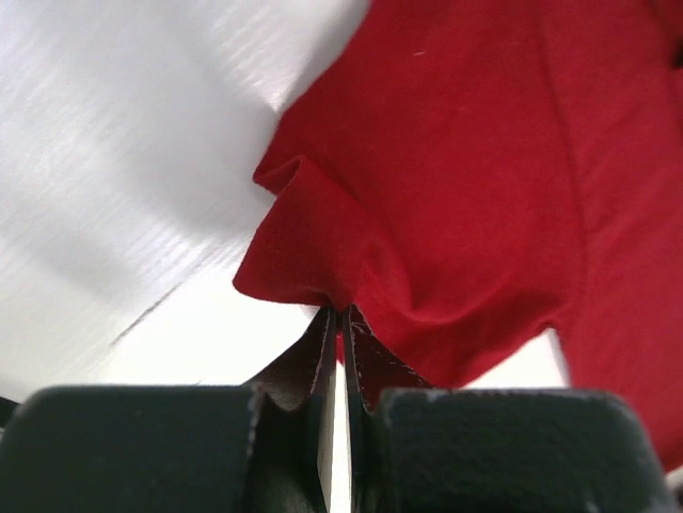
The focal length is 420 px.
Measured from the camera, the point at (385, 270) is 7 inches away.
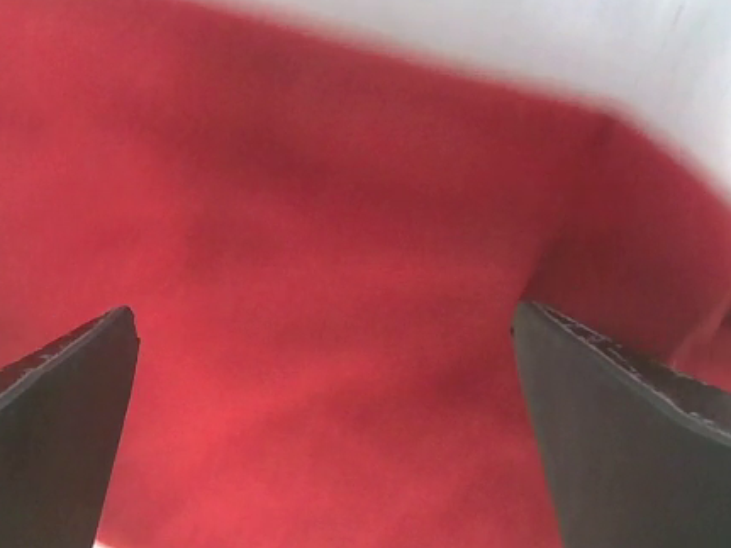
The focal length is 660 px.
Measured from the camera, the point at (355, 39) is 6 inches away.
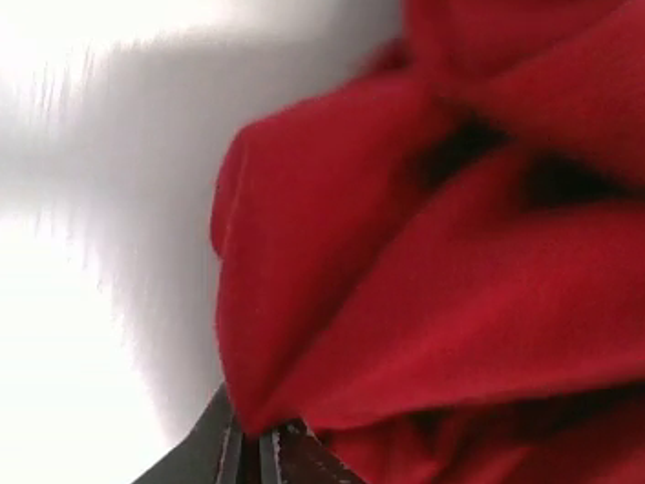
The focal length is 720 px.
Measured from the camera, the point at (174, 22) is 8 inches away.
